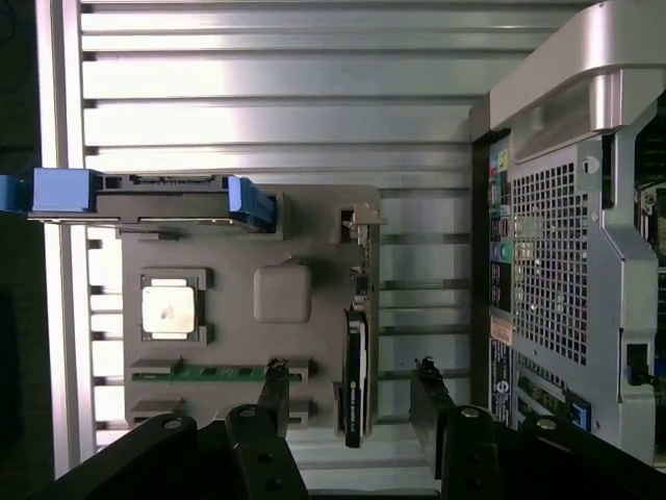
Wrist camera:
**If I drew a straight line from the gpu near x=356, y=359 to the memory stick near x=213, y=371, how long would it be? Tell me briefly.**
Approximately 132mm.

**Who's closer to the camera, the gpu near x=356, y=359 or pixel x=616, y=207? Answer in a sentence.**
It looks like pixel x=616, y=207 is nearer.

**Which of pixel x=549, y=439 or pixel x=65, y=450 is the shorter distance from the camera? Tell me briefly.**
Going with pixel x=549, y=439.

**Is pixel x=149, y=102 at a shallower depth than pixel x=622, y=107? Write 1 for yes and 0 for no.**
0

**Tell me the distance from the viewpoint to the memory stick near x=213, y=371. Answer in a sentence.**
I'd estimate 338mm.

